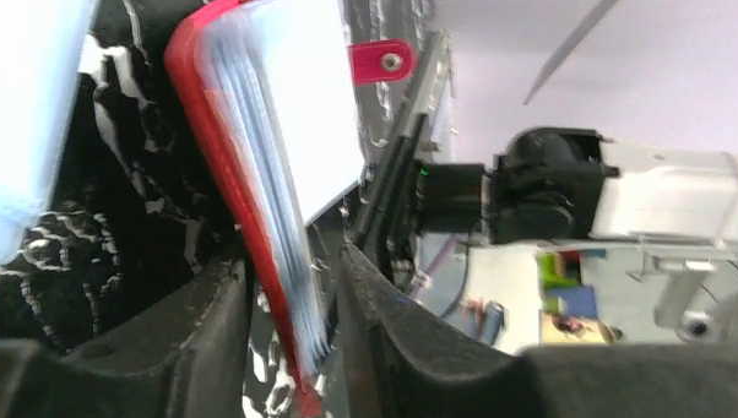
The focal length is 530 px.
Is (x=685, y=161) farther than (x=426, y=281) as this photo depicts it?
No

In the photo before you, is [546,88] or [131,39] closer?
[131,39]

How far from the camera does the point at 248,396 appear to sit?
7.86 inches

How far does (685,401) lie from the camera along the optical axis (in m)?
0.04

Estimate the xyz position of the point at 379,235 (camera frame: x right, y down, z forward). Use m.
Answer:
(0.006, 0.018, 0.371)

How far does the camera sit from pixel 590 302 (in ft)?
10.06

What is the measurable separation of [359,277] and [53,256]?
0.07 metres

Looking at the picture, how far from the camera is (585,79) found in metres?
0.67

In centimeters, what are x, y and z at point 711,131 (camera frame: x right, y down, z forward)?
(40.7, -9.3, 68.3)

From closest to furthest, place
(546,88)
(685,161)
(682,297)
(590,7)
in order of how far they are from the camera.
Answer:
(685,161) → (590,7) → (546,88) → (682,297)

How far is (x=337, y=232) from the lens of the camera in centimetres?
29.7

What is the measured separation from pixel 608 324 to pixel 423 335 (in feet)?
10.44

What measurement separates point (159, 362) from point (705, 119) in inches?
29.63

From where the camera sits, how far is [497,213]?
0.42m

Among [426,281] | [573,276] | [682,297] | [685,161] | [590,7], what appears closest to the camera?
[685,161]

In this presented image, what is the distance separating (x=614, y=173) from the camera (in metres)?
0.40

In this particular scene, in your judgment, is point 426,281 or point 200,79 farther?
point 426,281

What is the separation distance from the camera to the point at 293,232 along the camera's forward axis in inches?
5.72

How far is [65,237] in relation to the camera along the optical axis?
0.370ft

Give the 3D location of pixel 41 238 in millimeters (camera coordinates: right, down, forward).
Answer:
(-70, 6, 106)

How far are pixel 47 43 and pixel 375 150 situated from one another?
29.0 centimetres

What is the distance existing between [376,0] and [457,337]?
12.98 inches

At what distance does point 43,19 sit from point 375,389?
0.291ft
